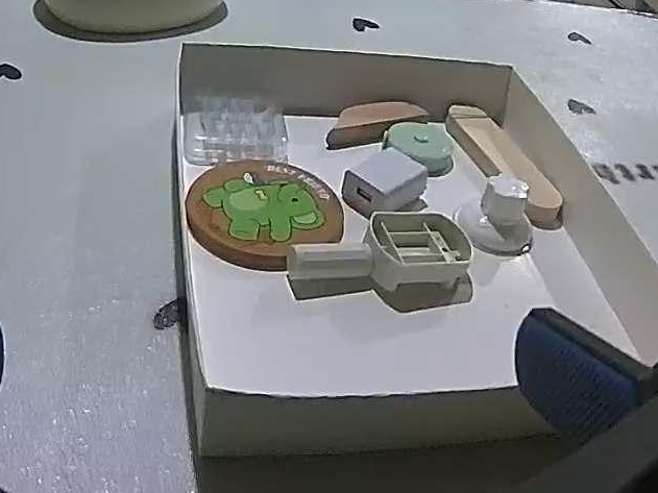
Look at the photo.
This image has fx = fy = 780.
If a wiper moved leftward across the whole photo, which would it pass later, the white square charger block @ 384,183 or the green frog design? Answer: the green frog design
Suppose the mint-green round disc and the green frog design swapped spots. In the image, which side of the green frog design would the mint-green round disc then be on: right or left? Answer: left
